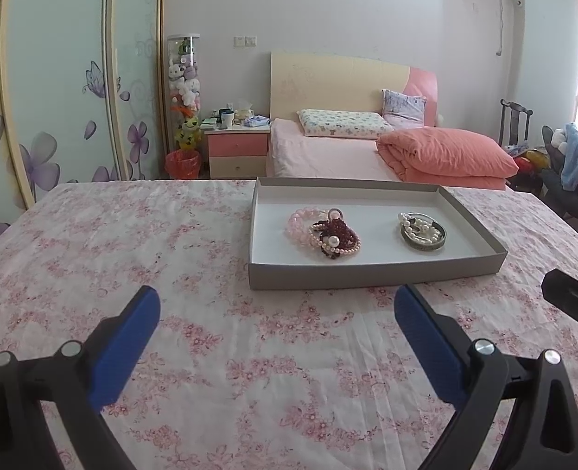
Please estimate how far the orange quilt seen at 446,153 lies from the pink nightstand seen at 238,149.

138.0 centimeters.

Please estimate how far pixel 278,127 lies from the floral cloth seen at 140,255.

178.0 centimeters.

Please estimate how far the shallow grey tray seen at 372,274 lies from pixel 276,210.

18.6 centimeters.

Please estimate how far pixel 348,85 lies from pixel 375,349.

222.2 centimeters.

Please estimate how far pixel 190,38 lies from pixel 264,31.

57.4 centimeters.

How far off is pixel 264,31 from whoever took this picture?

176.7 centimeters.

